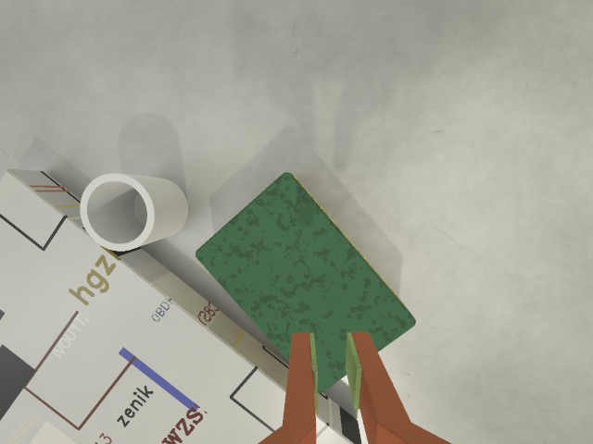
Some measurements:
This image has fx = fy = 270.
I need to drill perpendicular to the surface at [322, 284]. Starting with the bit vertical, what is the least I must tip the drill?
0 degrees.

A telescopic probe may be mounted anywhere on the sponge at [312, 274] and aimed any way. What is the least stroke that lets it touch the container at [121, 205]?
0.02 m.

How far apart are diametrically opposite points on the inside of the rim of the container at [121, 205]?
0.03 m.

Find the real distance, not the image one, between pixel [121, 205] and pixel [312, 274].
0.11 m.

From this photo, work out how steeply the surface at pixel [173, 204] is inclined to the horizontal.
89 degrees.

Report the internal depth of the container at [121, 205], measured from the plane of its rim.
0.03 m.

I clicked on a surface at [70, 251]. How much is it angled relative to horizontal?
0 degrees.

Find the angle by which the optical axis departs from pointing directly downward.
8 degrees.

